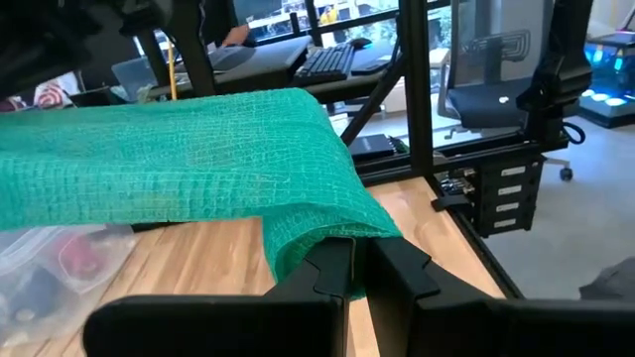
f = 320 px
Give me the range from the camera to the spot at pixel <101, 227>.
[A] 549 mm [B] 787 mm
[A] 549 mm
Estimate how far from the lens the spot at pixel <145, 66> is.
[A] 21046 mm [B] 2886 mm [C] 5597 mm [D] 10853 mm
[B] 2886 mm
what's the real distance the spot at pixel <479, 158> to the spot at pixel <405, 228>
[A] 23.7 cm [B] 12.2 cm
[A] 23.7 cm
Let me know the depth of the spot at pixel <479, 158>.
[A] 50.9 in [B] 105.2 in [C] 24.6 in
[C] 24.6 in
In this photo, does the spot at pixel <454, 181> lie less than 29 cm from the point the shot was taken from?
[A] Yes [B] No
[B] No
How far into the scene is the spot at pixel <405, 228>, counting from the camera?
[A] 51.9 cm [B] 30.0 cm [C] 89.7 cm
[A] 51.9 cm
